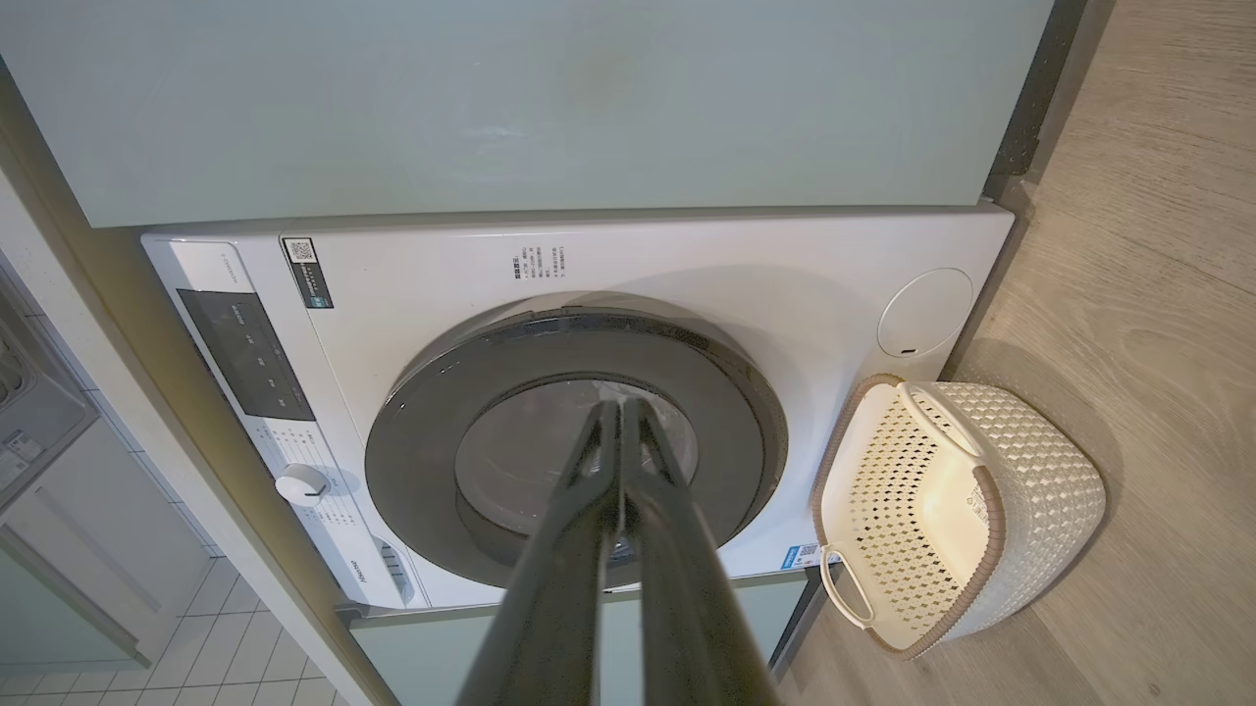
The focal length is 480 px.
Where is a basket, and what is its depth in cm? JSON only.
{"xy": [957, 501], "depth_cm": 57.3}
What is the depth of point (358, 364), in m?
0.453
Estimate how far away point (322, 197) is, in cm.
36.2
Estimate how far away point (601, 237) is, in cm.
40.8
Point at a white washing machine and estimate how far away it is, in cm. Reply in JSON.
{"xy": [416, 341], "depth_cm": 44.3}
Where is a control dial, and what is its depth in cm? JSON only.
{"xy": [302, 486], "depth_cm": 56.4}
